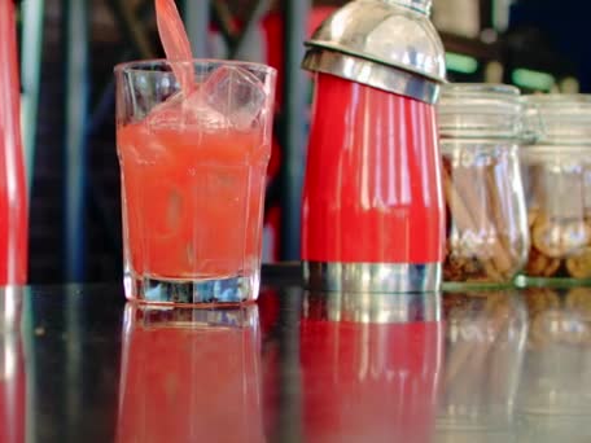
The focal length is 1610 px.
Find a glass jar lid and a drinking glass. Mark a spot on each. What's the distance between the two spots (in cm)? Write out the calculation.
Glass jar lid: at (480, 112), depth ≈ 109.0 cm
Drinking glass: at (193, 179), depth ≈ 87.5 cm
Offset in the image plane ≈ 20.0 cm
Depth offset = 109.0 - 87.5 = 21.5 cm
Distance = sqrt(offset in the image plane^2 + depth offset^2) = sqrt(20.0^2 + 21.5^2) = 29.4 cm
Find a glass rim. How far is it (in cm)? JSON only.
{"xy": [193, 62], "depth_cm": 85.4}
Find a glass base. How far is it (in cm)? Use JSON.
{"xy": [192, 290], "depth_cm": 86.3}
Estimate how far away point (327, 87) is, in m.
1.007
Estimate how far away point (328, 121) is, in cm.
100.5
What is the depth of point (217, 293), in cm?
87.0
